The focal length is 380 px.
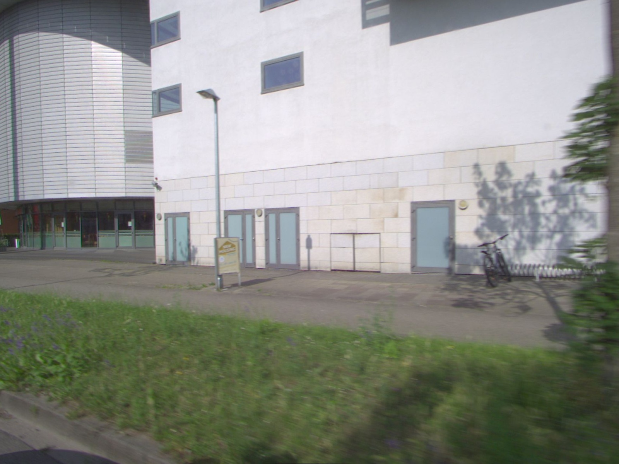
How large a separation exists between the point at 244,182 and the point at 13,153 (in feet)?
70.1

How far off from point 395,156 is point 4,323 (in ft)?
34.0

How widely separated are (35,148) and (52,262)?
10788mm

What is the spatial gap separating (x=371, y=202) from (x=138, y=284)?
7.48 m

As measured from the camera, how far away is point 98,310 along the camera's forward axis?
6265 mm

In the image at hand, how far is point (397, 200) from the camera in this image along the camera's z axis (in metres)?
12.0

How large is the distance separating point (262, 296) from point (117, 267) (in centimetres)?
1008

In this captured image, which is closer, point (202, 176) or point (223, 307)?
point (223, 307)

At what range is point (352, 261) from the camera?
12.6 meters

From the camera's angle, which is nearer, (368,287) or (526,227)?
(368,287)

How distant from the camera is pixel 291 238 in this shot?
13.8 meters

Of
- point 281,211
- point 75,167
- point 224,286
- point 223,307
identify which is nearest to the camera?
point 223,307

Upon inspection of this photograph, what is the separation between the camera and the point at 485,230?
427 inches

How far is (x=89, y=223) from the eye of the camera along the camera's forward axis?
77.3m

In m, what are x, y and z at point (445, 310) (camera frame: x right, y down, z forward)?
(2.38, 1.32, 6.65)

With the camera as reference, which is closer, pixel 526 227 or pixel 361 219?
pixel 526 227

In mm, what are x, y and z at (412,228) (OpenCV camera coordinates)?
(3200, -92, 11788)

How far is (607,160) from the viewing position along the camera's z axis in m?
2.69

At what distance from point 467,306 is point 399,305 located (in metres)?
1.24

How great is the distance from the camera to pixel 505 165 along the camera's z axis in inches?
419

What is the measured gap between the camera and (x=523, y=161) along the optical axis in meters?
10.4

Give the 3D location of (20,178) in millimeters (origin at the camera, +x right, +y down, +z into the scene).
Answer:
(-19574, -3489, 25611)

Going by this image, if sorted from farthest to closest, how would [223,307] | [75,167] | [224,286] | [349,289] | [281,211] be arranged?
[75,167] → [281,211] → [224,286] → [349,289] → [223,307]
